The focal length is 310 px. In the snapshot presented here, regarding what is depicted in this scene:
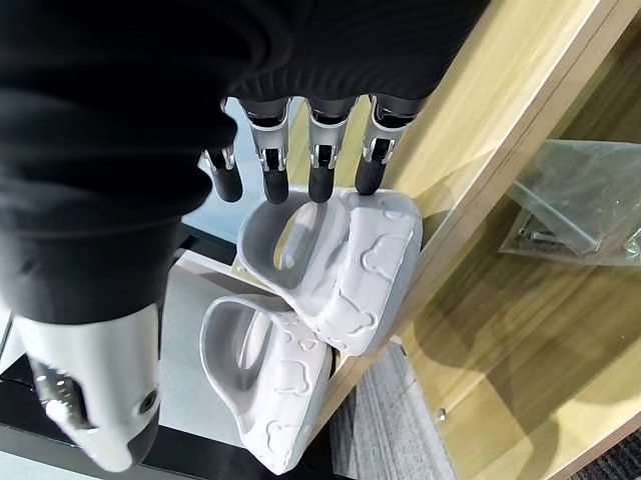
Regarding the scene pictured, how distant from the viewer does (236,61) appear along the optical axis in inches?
2.12

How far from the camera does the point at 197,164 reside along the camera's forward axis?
0.204 feet

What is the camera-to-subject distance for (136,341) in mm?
65

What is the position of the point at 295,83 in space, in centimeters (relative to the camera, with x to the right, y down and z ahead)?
(-0.2, -4.4, 8.0)

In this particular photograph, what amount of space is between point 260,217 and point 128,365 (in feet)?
0.48

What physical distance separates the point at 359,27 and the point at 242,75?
0.087 feet

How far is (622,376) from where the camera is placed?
0.16m

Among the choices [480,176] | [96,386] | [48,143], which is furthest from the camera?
[480,176]

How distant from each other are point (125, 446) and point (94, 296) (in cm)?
4.8

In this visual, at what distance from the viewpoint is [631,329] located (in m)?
0.17

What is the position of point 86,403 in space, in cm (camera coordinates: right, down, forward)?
(-4.4, 3.0, 6.4)

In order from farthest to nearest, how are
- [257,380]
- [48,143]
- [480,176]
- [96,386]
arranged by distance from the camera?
[257,380] → [480,176] → [96,386] → [48,143]

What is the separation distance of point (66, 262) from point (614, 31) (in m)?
0.17

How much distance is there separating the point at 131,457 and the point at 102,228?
0.228 ft

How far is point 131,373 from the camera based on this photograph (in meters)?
0.07

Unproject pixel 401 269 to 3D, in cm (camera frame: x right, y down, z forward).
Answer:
(4.2, 0.6, 13.8)

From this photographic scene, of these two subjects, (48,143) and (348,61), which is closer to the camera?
(48,143)

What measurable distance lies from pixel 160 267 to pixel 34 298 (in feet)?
0.07

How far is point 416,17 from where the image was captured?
0.07m

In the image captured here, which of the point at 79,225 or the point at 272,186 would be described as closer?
the point at 79,225

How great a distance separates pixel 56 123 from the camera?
0.132ft

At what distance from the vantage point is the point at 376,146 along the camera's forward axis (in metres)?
0.14
